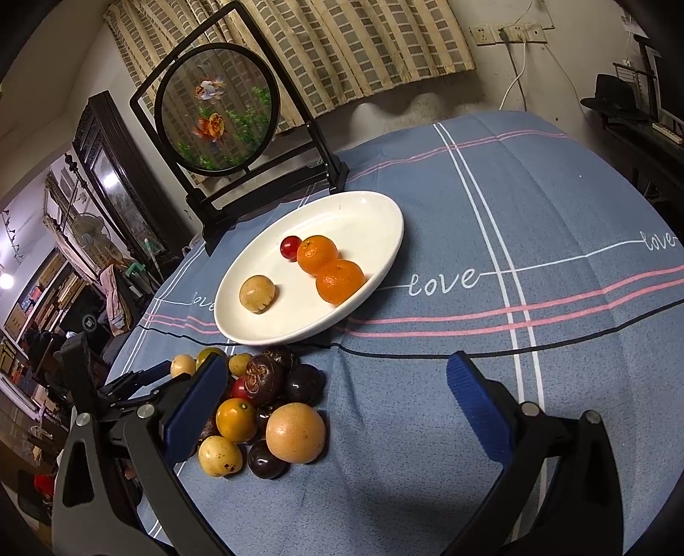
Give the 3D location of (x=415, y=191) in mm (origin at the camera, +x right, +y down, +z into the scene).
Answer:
(105, -121, 336)

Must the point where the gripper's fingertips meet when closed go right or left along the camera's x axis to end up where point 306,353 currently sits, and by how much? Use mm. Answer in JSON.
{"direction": "left", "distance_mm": 31}

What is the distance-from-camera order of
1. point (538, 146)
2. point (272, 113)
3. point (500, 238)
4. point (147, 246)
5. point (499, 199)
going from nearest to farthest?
point (500, 238), point (499, 199), point (538, 146), point (272, 113), point (147, 246)

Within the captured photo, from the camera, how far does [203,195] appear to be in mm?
576

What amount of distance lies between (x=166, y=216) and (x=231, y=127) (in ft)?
4.382

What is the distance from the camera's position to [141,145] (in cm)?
115.9

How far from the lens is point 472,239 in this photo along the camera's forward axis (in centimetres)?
23.0

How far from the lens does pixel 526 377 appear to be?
0.418ft

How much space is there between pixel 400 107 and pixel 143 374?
114.0cm

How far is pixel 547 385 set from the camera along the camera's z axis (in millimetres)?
114

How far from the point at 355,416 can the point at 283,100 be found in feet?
3.239

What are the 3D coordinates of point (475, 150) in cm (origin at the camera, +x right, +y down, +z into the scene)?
(21.3, -20.1, 33.4)

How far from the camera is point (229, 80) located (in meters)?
0.358

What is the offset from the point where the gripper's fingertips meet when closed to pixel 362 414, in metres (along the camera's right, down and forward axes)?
(0.016, 0.060, 0.041)

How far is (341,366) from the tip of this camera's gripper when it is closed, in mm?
80

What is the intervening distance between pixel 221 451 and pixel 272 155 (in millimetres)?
1242

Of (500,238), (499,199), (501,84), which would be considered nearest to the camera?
(500,238)

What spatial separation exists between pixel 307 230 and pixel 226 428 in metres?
0.295

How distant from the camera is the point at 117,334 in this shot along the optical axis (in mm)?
1605

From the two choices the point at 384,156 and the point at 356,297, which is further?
the point at 384,156

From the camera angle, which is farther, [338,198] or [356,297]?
[338,198]

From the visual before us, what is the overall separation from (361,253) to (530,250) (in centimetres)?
18.1

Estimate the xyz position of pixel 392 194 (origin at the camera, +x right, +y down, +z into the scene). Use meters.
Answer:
(0.077, -0.122, 0.359)

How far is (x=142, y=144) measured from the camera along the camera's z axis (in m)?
1.157

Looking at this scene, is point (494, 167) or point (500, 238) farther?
point (494, 167)

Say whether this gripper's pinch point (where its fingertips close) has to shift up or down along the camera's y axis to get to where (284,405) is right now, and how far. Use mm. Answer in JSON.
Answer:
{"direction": "down", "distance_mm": 53}

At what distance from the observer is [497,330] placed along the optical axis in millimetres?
161
